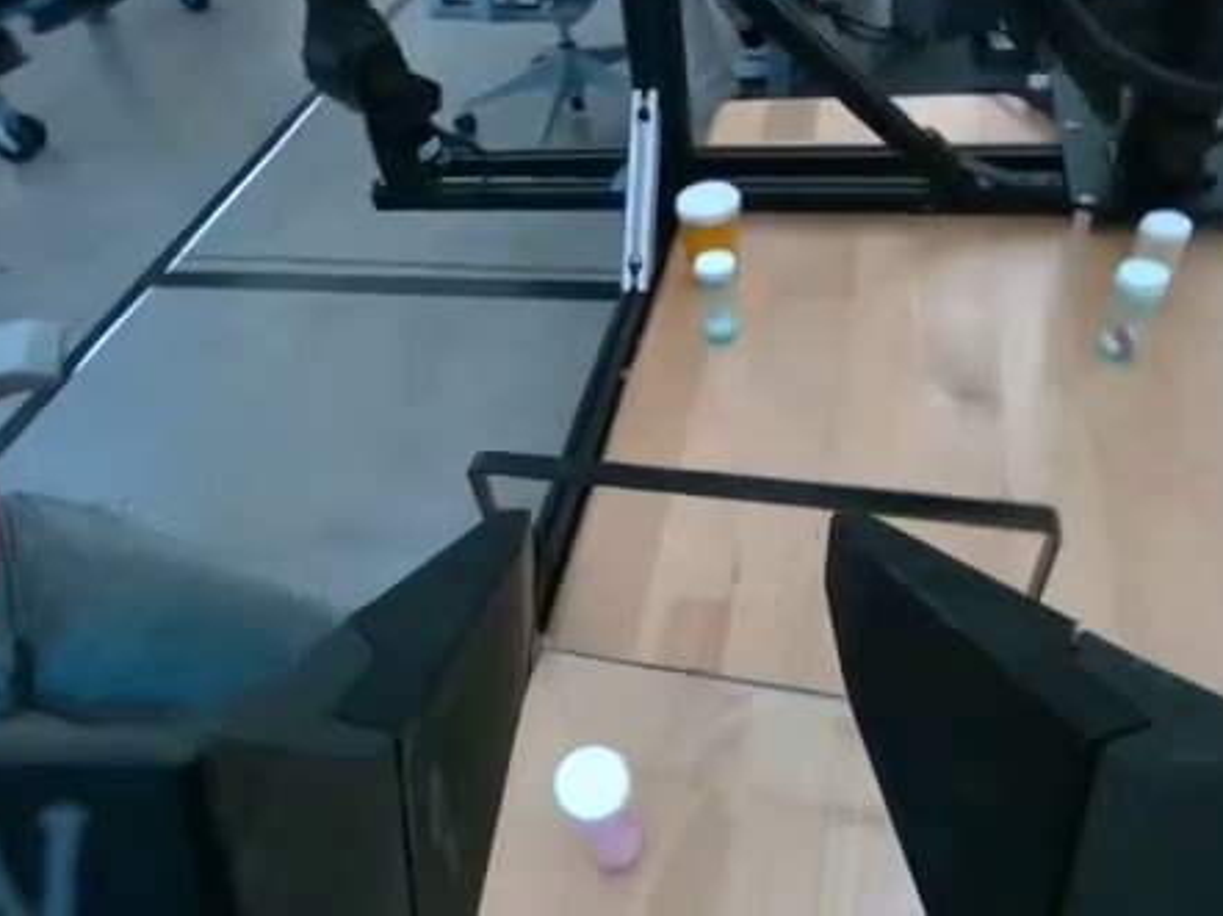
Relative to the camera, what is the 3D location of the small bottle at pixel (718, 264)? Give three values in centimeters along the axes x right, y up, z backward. (8.0, 9.7, -59.5)
